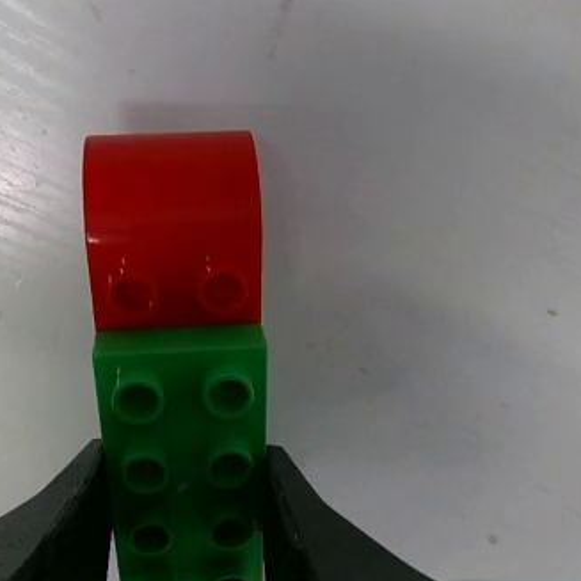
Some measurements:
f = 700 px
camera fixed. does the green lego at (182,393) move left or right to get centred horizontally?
right
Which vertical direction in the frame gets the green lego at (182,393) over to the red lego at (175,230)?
up
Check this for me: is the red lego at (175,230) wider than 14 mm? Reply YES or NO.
YES.
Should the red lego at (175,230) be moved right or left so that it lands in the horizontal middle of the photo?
right
